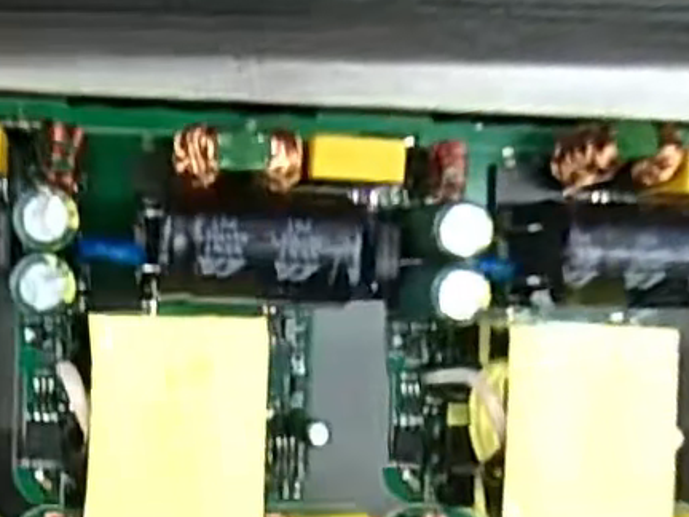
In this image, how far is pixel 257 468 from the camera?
0.386 feet

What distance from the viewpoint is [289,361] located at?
5.52 inches

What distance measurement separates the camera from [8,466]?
0.426 ft

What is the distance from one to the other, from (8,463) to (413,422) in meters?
0.059

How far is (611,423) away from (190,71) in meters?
0.072

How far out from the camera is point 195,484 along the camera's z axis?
11.6 centimetres

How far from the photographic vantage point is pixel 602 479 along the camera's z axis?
0.420 ft

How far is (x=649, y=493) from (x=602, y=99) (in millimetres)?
56

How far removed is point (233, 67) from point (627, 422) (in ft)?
0.227

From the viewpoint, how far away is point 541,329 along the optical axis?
12.7 centimetres

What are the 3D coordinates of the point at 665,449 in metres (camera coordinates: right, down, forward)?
(0.040, 0.025, 0.132)

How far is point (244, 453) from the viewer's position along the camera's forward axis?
11.7 centimetres

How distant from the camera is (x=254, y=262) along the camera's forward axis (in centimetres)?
12.2

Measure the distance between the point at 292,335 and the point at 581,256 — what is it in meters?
0.041

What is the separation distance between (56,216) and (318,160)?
0.036m

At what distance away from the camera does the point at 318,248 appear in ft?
0.409

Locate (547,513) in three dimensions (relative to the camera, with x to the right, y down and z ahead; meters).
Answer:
(0.025, 0.032, 0.127)

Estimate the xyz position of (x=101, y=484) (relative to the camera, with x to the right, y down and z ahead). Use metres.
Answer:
(-0.030, 0.027, 0.114)
